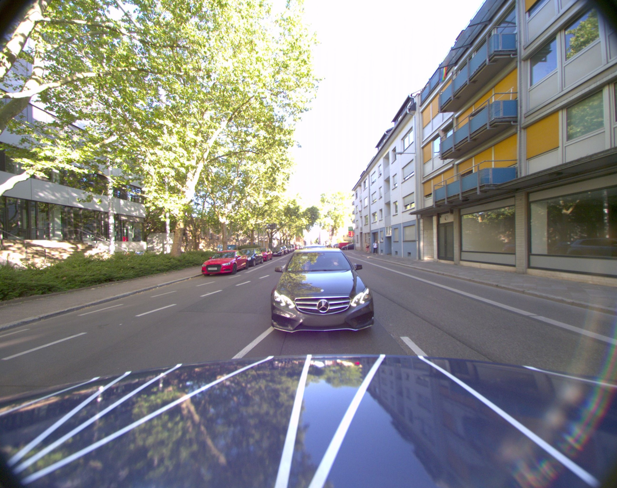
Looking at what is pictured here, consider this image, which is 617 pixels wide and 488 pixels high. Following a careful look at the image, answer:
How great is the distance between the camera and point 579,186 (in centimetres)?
706

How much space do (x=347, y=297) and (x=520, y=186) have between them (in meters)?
9.04

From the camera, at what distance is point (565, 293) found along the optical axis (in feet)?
21.0

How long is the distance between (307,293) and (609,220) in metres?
19.8

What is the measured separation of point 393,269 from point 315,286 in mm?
10979

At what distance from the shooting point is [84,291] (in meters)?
8.21

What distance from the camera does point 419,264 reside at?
1557 cm

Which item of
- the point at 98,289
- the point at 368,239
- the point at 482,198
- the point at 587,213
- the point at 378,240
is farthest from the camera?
the point at 368,239

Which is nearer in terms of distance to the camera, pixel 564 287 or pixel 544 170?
pixel 564 287

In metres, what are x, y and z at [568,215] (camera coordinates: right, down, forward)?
(15.13, -1.84, 12.69)

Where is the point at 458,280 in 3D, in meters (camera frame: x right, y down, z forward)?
(6.50, 1.48, 9.47)

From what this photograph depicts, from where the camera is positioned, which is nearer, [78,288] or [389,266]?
[78,288]

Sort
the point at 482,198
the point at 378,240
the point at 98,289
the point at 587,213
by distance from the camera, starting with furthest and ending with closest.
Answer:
the point at 378,240 > the point at 587,213 > the point at 482,198 > the point at 98,289

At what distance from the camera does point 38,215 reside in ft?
56.5

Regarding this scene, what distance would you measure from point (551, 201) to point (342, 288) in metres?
9.44

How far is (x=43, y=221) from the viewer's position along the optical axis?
18.5 metres

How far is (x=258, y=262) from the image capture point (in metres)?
18.3

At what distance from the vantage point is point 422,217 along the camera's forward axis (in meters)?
17.0

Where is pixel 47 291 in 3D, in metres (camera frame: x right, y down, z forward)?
(-8.65, 1.47, 7.15)

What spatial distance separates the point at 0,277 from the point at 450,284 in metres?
15.0

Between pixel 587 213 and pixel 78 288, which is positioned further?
pixel 587 213

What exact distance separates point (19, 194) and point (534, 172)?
102 ft

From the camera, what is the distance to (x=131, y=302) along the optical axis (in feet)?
24.1
